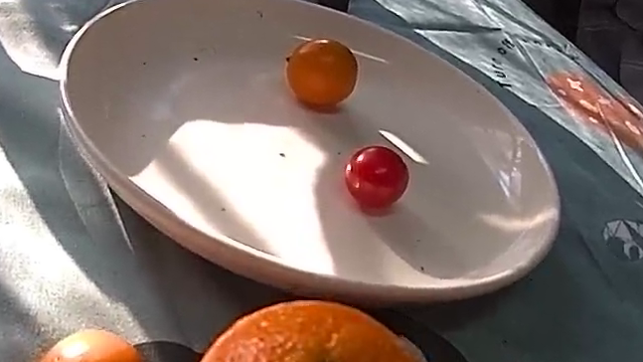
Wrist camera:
- Compared with the white oval plate located at <180, 104>, is the red cherry tomato located at <379, 176> further right or left in the photo?
- right
- Do you think the red cherry tomato located at <379, 176> is too wide for the gripper fingers if they open to 0.04 m?
- no
- To reach the white oval plate located at <180, 104>, which vertical direction in the picture must the red cherry tomato located at <379, 176> travel?
- up
